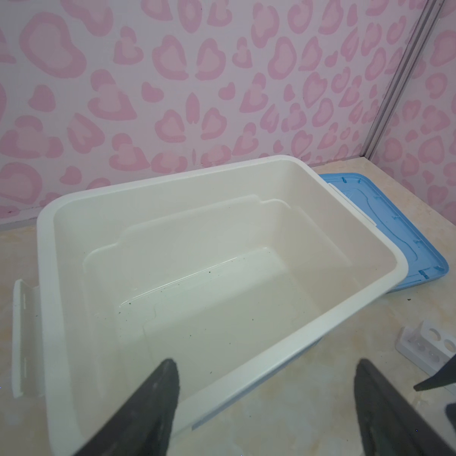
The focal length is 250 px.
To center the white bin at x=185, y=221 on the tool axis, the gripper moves 10.4 cm to the left and 6.3 cm down.
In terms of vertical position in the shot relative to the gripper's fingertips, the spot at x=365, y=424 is further down.
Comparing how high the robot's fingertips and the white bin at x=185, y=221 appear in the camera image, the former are lower.
